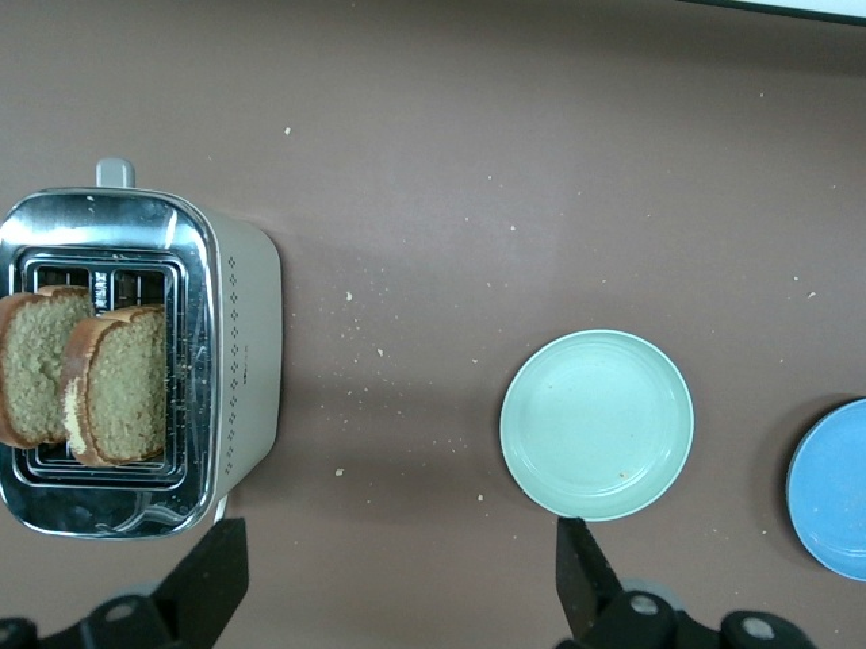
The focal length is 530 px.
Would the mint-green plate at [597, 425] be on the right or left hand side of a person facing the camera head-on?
left
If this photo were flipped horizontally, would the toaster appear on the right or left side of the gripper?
right
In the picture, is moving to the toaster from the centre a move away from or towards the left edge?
towards
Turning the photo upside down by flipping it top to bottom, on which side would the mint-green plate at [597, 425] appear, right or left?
right
